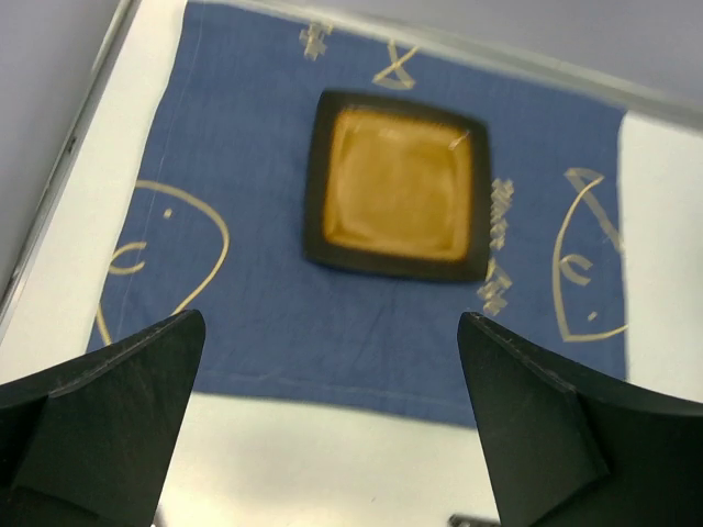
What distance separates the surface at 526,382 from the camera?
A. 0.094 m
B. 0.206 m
A
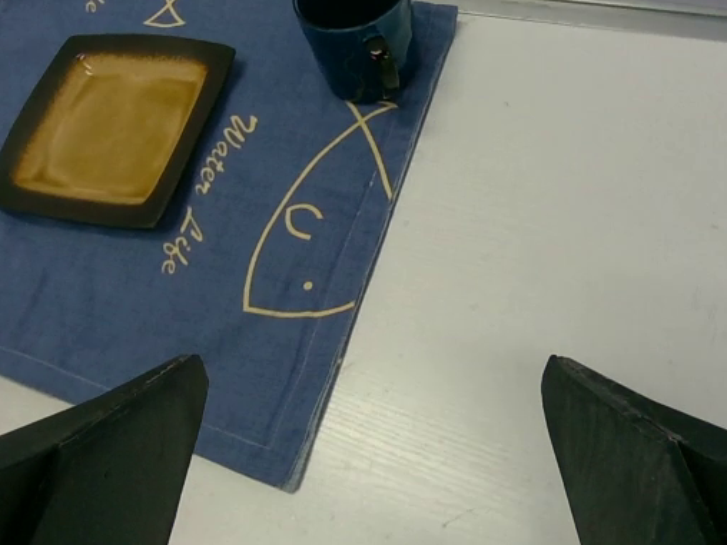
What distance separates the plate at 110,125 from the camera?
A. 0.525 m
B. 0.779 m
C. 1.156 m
A
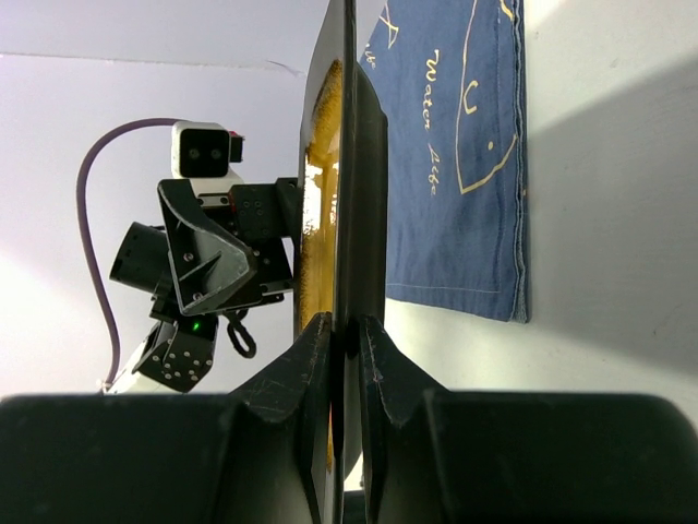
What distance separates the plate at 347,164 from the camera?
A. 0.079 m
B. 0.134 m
B
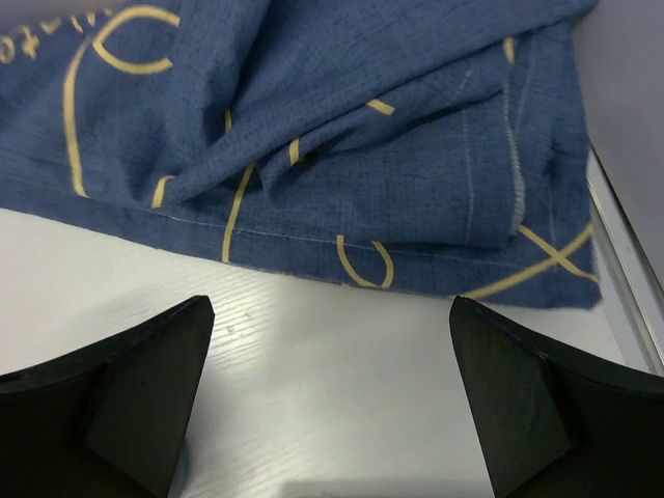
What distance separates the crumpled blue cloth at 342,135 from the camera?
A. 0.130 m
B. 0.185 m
B
